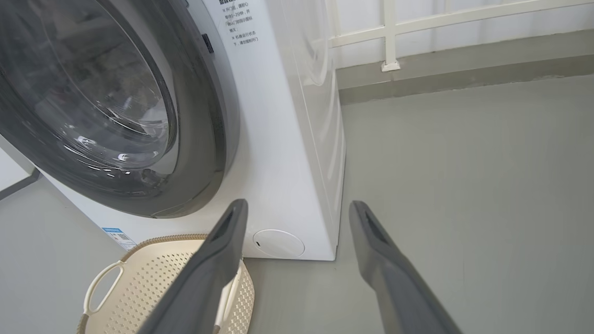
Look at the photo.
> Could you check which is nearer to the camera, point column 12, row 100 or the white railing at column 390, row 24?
point column 12, row 100
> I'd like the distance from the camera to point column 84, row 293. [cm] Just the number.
60.1
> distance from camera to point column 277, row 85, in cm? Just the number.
28.9
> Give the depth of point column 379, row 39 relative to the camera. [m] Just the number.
0.939
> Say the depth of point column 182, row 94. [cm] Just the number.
26.6
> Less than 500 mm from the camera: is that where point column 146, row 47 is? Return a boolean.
True
